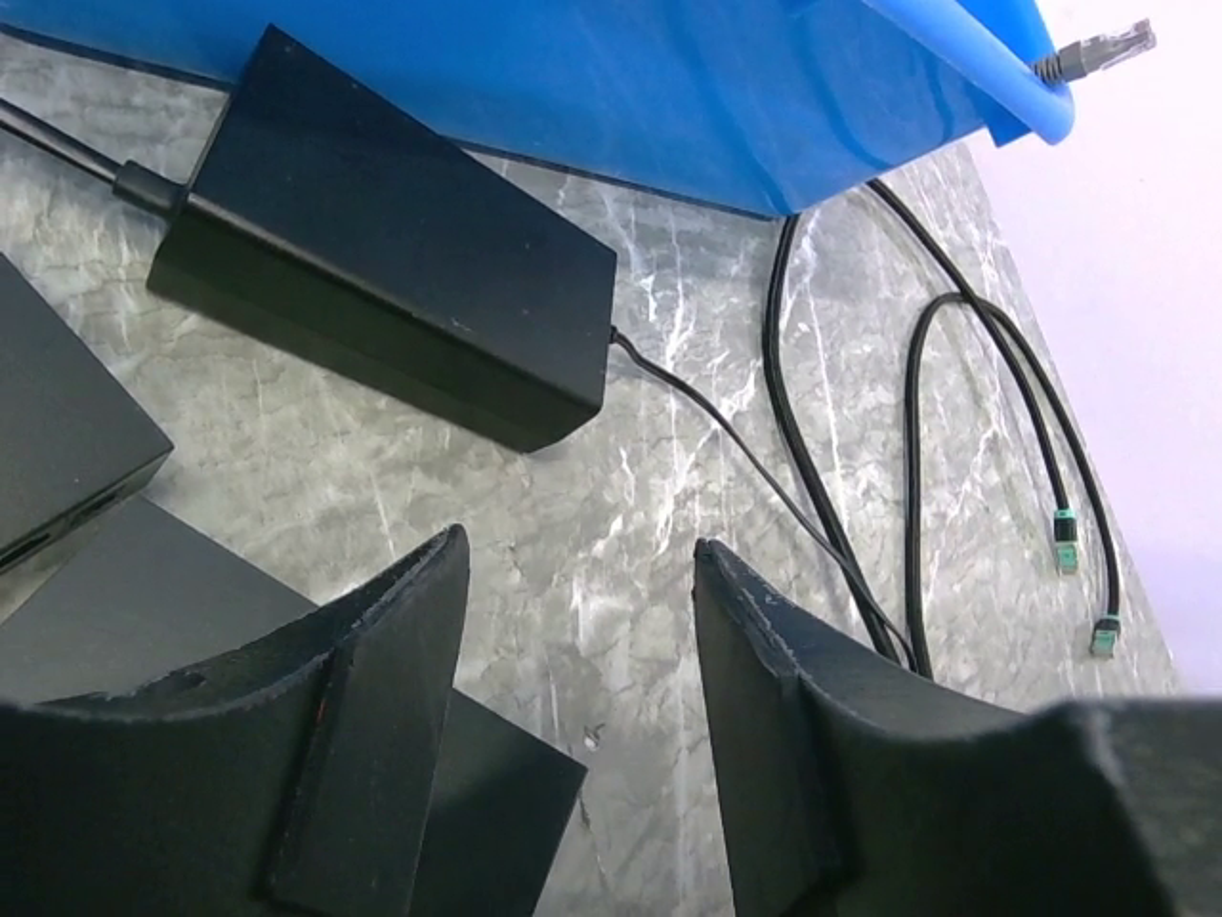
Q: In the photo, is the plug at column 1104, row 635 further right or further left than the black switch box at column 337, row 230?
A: right
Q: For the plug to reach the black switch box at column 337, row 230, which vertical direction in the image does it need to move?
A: up
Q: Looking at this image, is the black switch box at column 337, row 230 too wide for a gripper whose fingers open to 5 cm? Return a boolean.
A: true
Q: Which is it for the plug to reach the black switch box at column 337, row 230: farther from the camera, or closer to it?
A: closer
